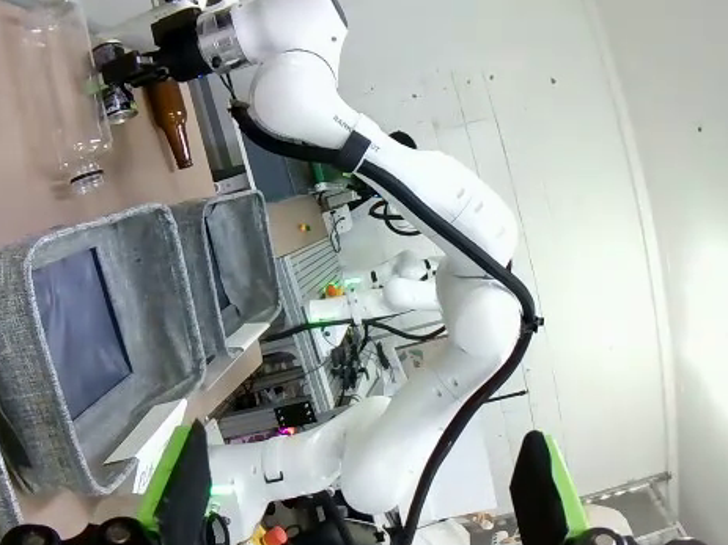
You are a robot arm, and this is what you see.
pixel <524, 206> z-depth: 3.1 metres
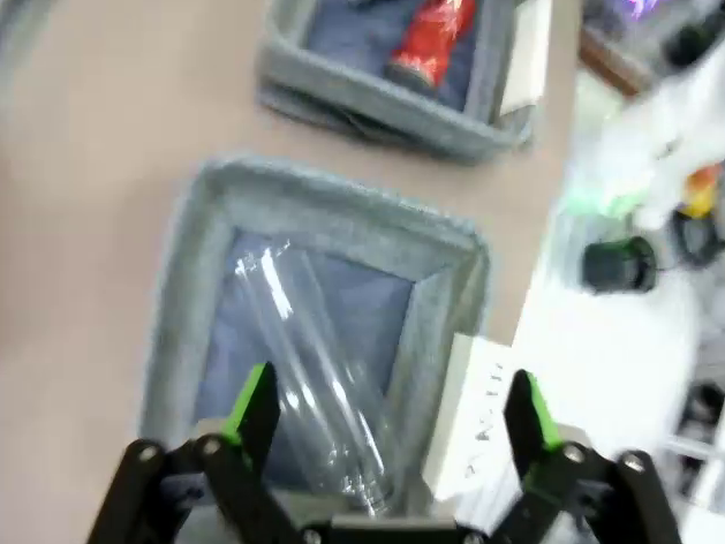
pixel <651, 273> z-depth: 0.5 metres
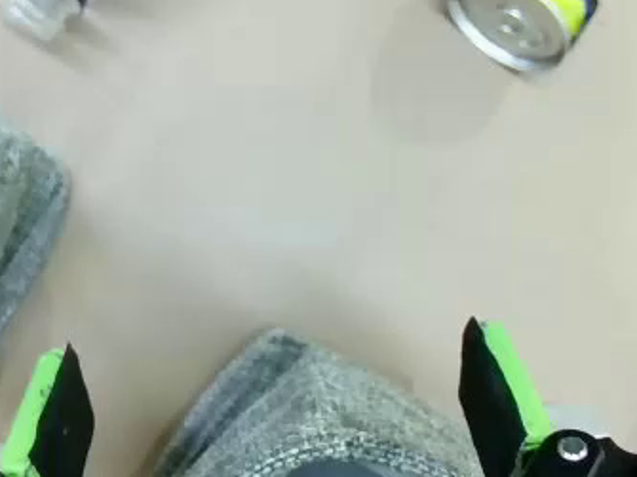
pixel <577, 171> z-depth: 0.3 metres
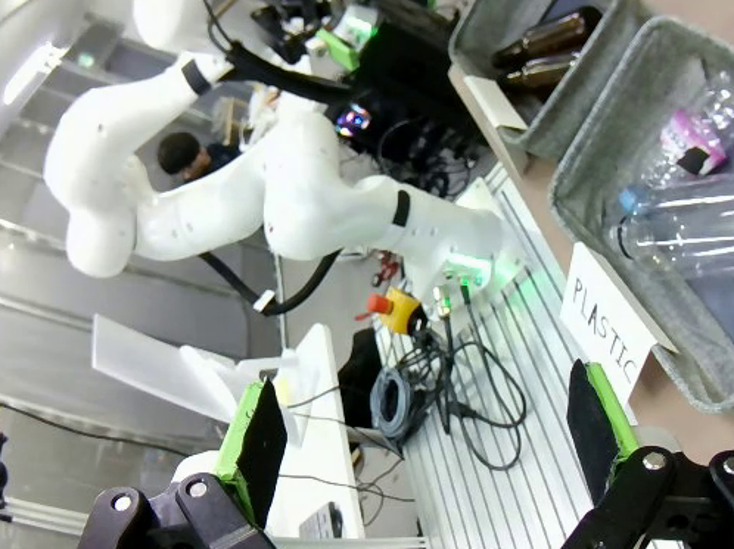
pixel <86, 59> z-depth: 4.4 metres
